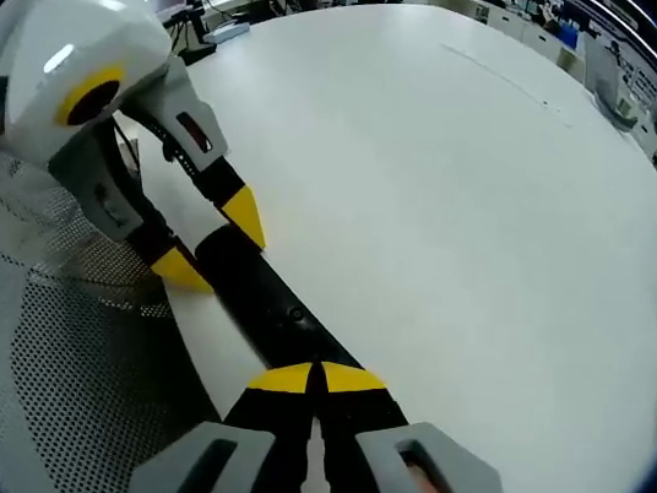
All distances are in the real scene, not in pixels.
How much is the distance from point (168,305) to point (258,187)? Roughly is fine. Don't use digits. one hundred twenty-seven millimetres
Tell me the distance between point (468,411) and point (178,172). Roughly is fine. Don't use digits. three hundred twenty-two millimetres
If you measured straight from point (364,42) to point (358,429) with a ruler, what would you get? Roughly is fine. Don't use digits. five hundred nineteen millimetres
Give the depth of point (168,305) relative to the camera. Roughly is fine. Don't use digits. one hundred eighty-one millimetres
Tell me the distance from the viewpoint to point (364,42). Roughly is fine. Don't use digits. three hundred fifty-eight millimetres
